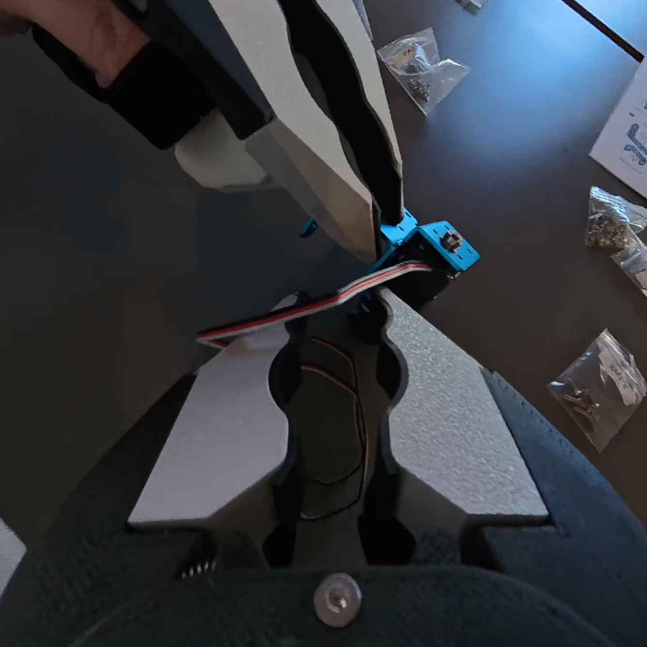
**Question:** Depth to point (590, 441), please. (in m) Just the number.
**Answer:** 0.19

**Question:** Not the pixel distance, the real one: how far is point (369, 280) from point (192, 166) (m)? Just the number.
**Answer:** 0.08

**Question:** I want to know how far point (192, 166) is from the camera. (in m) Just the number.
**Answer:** 0.14

